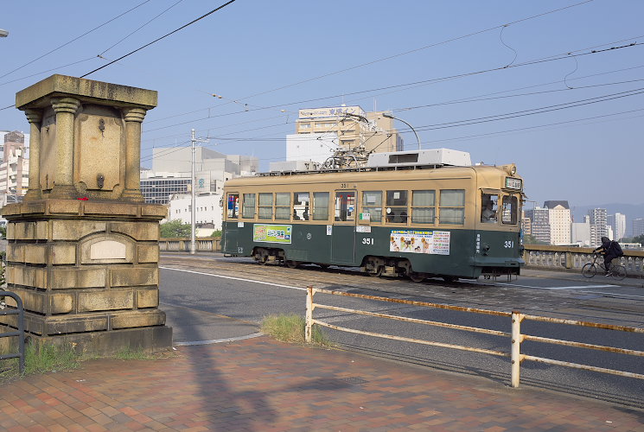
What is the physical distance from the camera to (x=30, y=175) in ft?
28.1

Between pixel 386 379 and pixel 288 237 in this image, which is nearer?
pixel 386 379

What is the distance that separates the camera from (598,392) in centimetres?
722

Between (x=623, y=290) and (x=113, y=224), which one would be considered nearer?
(x=113, y=224)

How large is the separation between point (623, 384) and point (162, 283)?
13.6 m

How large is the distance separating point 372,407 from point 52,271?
404cm

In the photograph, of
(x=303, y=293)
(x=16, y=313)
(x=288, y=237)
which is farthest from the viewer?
(x=288, y=237)

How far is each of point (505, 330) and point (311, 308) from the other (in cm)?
377

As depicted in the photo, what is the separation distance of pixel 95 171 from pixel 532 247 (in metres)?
23.2

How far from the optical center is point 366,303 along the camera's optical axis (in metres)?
14.3

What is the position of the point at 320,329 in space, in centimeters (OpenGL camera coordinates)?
(-3, -169, -965)

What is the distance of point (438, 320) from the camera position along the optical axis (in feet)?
39.7

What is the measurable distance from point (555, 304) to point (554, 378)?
742 centimetres

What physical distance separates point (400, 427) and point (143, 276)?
423 cm

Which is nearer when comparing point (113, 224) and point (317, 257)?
point (113, 224)

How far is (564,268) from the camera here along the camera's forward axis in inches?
1062

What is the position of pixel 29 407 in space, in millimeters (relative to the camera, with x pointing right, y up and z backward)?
(-2560, -1677, -5684)

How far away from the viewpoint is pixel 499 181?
18.4 metres

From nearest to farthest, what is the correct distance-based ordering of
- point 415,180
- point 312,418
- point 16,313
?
point 312,418
point 16,313
point 415,180

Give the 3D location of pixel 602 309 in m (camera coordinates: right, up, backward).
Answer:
(6.18, -2.06, -14.27)

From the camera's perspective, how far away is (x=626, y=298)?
16766 mm

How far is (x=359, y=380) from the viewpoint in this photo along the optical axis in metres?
7.10

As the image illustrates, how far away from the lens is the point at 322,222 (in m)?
21.6
